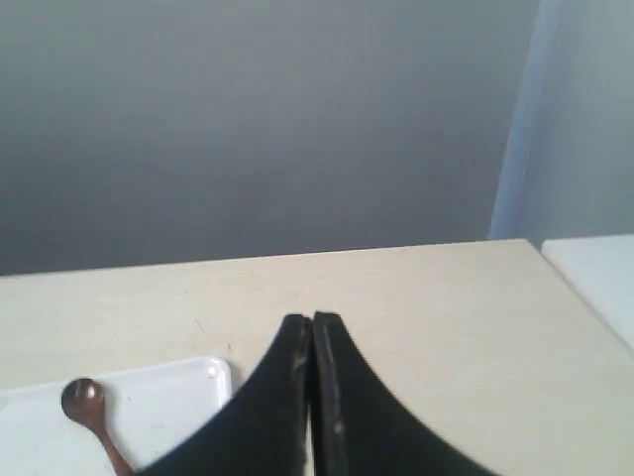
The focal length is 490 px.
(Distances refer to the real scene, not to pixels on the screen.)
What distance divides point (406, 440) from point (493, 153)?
988 millimetres

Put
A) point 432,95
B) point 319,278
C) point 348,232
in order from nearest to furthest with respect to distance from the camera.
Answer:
point 319,278 < point 432,95 < point 348,232

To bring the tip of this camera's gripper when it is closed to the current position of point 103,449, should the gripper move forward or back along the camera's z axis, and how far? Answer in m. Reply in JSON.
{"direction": "forward", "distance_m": 0.344}

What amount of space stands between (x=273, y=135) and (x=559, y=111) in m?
0.514

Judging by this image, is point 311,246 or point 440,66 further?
point 311,246

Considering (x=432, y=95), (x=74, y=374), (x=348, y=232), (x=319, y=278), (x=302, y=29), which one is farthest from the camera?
(x=348, y=232)

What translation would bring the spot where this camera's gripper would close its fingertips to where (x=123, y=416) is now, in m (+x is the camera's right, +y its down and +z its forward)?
(-0.193, 0.168, 0.375)

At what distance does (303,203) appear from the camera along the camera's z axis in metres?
0.968

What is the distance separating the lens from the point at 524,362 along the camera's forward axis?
51.7 centimetres

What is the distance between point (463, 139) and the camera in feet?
3.129

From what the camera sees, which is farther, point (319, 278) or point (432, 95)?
point (432, 95)

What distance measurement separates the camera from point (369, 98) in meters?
0.884

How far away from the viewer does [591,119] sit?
822mm

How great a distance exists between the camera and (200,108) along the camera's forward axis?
847 millimetres

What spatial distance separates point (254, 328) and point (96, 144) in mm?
479

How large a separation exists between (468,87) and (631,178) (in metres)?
0.308

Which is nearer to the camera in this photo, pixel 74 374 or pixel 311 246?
pixel 74 374

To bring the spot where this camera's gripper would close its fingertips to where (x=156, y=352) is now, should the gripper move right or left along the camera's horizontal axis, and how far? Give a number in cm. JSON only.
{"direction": "left", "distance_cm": 18.6}

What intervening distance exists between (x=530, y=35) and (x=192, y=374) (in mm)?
784

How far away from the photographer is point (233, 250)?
99.3 cm

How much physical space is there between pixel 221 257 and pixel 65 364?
17.55 inches

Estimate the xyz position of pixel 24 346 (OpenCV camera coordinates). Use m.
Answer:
(-0.355, 0.157, 0.601)

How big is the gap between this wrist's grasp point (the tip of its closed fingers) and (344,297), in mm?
516

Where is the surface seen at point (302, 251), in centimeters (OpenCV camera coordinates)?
(-2.8, 7.1, 102.5)

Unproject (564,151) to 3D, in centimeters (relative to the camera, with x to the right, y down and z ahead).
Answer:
(44.8, -11.9, 88.8)

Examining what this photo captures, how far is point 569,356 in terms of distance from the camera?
1.700ft

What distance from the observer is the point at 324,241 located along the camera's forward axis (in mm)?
1018
